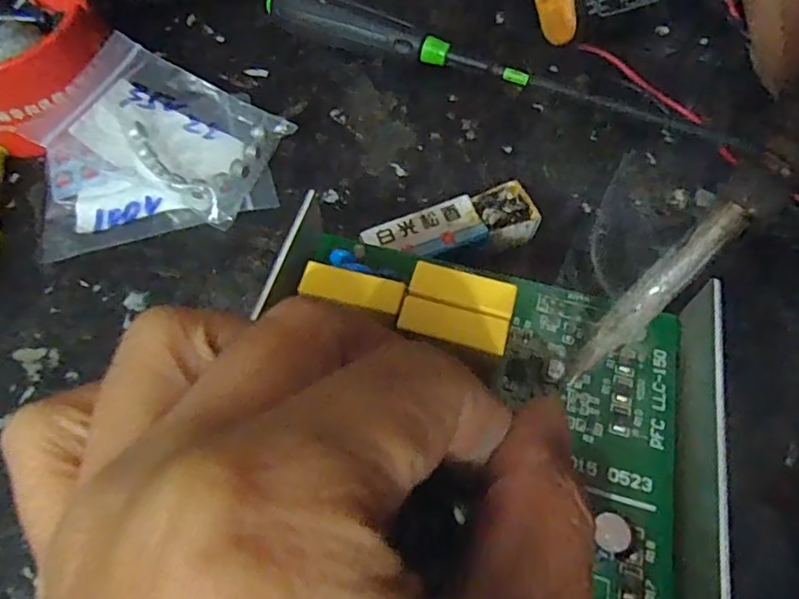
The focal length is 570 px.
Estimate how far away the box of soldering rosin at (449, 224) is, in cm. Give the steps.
Edges: (360, 241), (526, 192)
Physical span ~ 7.0 cm
Span in the image = sqrt((526 - 360)**2 + (241 - 192)**2) = 173 px
Distance from the camera = focal length * physical span / span in the image = 570 * 7.0 / 173 = 23.1 cm
